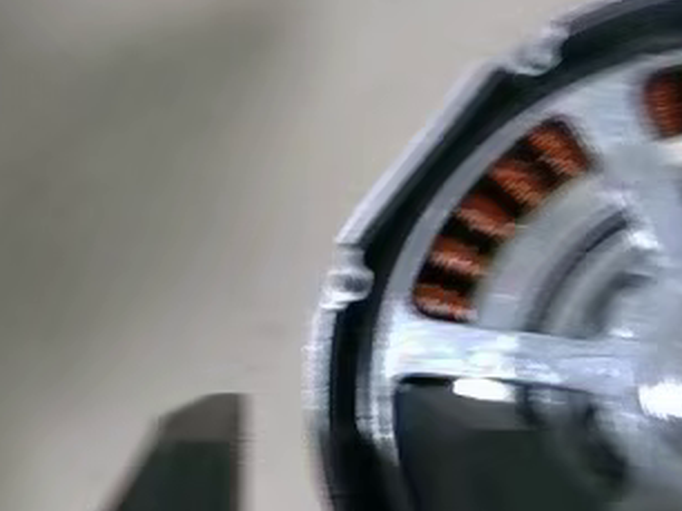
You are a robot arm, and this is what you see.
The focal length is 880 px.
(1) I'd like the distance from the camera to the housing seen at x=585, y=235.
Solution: 9.7 centimeters
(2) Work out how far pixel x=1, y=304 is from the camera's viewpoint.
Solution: 14.9 centimeters
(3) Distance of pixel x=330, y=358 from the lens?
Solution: 9.6 centimeters
